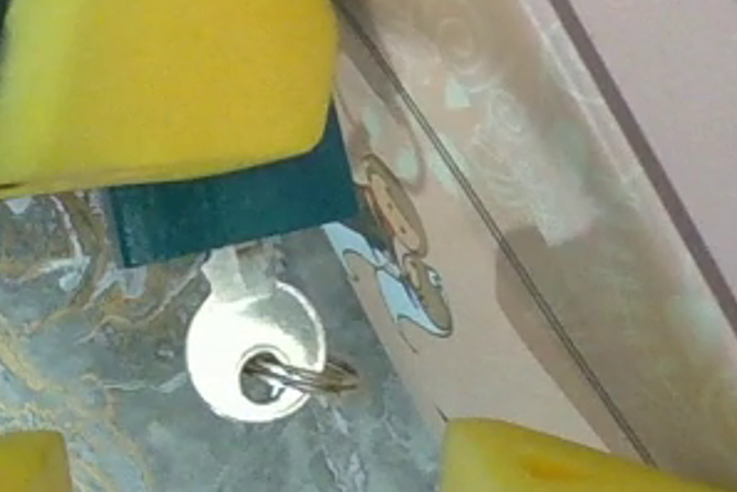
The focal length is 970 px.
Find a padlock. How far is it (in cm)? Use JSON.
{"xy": [229, 207], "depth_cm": 9.1}
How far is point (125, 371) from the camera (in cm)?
18.5
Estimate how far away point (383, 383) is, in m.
0.19
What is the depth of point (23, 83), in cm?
6.5
